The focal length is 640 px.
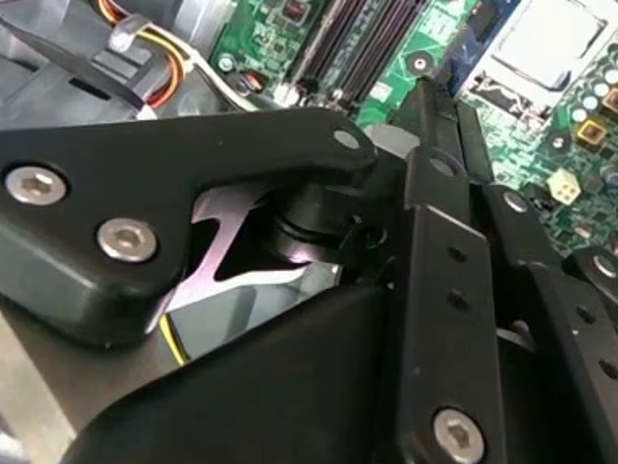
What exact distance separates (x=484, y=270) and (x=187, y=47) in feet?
0.707

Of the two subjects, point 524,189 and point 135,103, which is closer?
point 135,103

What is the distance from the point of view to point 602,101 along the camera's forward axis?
26.8 centimetres

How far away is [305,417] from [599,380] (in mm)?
38

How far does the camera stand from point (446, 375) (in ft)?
0.232

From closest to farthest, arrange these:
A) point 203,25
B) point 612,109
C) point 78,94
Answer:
point 78,94, point 612,109, point 203,25

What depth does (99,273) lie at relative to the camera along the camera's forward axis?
7.2 cm

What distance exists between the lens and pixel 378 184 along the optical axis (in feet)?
0.374

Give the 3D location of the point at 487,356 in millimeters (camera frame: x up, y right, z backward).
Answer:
(-15, 21, -76)

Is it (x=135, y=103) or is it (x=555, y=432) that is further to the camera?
(x=135, y=103)

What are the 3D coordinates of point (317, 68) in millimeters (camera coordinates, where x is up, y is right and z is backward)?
(71, 4, -275)

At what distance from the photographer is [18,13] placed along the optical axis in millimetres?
238

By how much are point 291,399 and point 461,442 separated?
1.8 centimetres

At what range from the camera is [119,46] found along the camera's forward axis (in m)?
0.251

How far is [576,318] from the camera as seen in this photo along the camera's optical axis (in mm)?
91

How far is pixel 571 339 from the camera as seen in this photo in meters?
0.085

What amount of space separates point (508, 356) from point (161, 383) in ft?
0.155

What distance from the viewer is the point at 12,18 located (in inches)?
9.47

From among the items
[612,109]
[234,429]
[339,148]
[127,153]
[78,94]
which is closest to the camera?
[234,429]

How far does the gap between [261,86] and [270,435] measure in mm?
233

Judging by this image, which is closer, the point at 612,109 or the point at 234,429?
the point at 234,429

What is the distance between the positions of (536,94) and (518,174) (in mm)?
45

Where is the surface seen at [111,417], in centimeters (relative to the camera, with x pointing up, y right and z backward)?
(-1.7, -1.8, -6.4)
